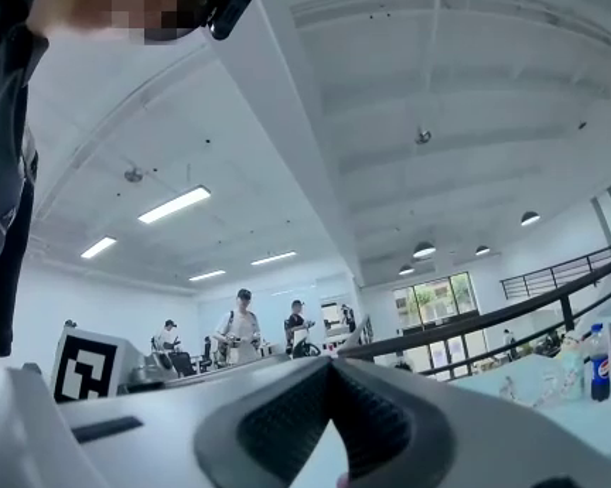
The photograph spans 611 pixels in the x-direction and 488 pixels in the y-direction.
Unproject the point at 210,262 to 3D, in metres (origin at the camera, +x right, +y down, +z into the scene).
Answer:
(-2.981, 0.548, 6.516)

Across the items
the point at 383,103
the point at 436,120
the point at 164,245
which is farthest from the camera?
the point at 164,245

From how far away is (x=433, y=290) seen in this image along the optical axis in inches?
250.07

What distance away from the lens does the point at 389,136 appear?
9.849ft

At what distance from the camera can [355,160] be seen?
3481 mm

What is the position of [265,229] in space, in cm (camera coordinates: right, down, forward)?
(-102.9, -36.2, 547.9)

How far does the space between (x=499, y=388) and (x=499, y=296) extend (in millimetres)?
7401

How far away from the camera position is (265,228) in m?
5.435

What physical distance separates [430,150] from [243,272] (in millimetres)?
5772

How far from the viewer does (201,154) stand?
292.6 cm

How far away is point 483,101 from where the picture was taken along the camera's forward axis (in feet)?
7.371

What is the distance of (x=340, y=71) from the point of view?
79.78 inches

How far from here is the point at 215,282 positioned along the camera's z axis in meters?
6.512

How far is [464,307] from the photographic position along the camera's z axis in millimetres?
5821

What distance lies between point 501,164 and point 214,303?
8.603 metres

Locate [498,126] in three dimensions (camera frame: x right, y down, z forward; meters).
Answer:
(3.347, -2.195, 2.664)

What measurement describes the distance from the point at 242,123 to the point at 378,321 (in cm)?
654.1

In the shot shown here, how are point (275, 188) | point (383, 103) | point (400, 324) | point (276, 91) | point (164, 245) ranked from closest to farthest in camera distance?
point (276, 91) < point (383, 103) < point (275, 188) < point (164, 245) < point (400, 324)

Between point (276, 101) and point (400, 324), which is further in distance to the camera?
point (400, 324)

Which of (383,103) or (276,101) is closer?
(276,101)

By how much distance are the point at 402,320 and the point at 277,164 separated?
6.015m

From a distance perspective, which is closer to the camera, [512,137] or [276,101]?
[276,101]

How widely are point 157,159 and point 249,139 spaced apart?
1387 millimetres
